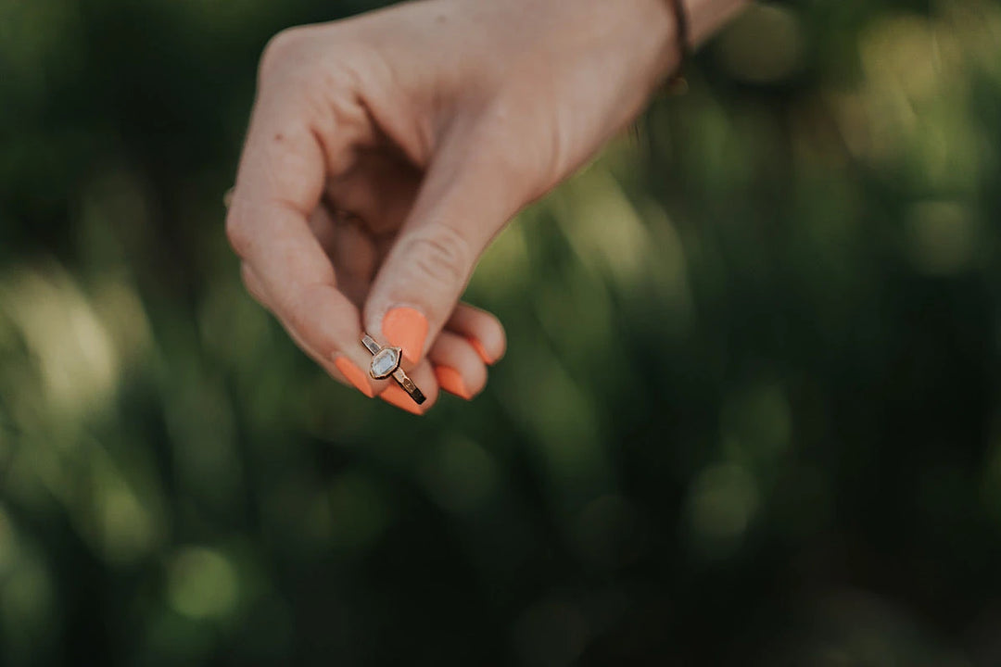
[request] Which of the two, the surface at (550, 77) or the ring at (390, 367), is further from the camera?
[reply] The more distant is the surface at (550, 77).
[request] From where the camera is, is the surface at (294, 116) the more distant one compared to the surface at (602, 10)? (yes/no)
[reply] no
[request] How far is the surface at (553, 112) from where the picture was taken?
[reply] Depth: 362 mm.
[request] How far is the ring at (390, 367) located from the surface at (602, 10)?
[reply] About 152 mm.
